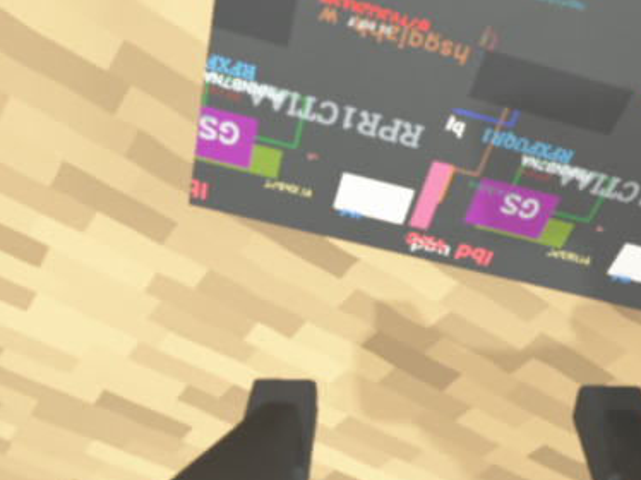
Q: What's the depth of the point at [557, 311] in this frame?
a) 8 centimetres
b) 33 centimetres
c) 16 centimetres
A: c)
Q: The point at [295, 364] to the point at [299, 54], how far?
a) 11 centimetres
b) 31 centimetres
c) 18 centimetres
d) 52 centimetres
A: a)
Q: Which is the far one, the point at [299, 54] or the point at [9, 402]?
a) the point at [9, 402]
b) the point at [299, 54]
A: a)
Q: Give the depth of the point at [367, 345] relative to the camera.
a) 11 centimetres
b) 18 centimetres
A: b)
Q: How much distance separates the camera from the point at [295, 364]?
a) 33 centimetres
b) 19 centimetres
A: b)
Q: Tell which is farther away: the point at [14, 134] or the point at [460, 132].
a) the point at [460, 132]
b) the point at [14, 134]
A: b)
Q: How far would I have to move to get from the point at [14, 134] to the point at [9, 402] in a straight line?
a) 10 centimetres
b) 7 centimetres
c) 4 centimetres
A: a)
